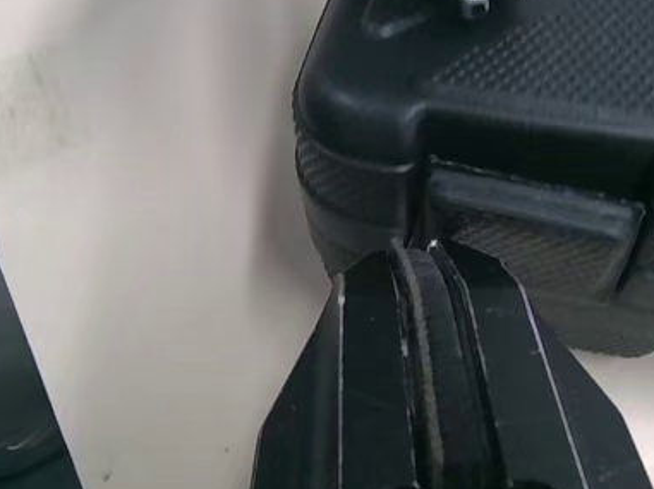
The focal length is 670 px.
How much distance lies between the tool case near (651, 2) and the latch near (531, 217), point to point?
About 0.038 metres, straight-line.

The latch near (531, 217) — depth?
It's roughly 0.091 metres from the lens.

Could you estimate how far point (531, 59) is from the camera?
Point (531, 59) sits about 0.090 metres away.

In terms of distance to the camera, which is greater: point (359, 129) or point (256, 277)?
Point (256, 277) is the farther one.

